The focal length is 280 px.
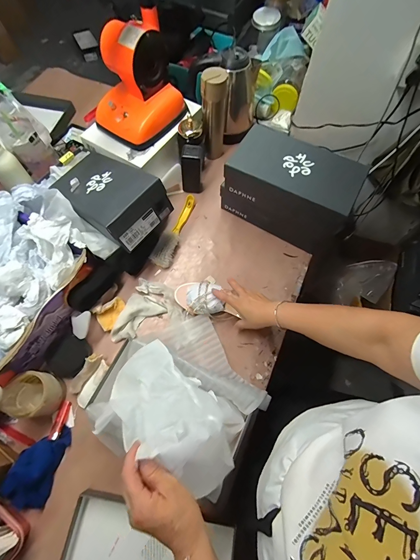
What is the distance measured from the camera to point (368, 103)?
72.9 centimetres

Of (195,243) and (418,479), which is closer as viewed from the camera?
(418,479)

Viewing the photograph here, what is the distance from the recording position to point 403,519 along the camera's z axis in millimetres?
204

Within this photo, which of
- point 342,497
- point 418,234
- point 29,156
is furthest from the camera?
point 418,234

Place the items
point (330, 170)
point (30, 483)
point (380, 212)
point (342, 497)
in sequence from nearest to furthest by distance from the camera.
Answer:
point (342, 497), point (30, 483), point (330, 170), point (380, 212)

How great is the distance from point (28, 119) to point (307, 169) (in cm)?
66.4

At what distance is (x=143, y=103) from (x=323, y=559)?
2.942ft

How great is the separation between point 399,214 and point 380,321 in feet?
2.934

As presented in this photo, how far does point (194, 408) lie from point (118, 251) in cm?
42.7

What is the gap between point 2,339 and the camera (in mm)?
521

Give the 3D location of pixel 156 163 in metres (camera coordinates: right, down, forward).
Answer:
(-0.154, -0.331, 0.796)

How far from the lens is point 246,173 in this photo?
64.0 cm

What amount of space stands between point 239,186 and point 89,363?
545mm

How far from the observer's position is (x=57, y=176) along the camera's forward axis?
76.3 cm

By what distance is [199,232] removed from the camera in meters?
0.796

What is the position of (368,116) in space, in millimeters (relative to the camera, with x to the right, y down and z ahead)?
(424, -437, 750)

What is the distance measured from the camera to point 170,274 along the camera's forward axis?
0.741 metres

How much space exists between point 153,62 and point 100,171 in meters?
0.299

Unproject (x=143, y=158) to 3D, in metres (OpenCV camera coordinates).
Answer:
(-0.182, -0.331, 0.760)

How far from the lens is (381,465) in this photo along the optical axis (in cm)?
23.3

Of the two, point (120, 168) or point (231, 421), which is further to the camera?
point (120, 168)

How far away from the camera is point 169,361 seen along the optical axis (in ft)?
1.637

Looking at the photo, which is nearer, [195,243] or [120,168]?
[120,168]
